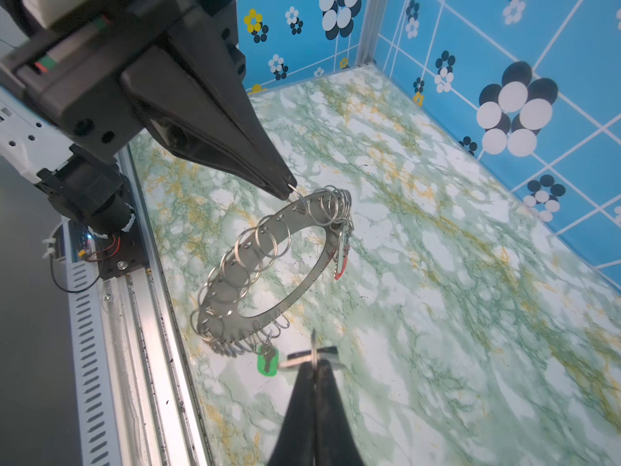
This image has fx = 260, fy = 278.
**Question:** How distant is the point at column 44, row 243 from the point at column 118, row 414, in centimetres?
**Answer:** 30.6 centimetres

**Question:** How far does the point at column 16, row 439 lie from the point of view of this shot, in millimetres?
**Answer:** 328 millimetres

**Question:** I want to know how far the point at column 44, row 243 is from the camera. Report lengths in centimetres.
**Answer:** 44.8 centimetres

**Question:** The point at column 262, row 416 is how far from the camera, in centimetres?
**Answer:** 35.7 centimetres

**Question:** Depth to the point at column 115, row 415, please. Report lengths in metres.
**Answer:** 0.346 metres

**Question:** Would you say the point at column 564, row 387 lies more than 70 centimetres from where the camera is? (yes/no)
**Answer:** No

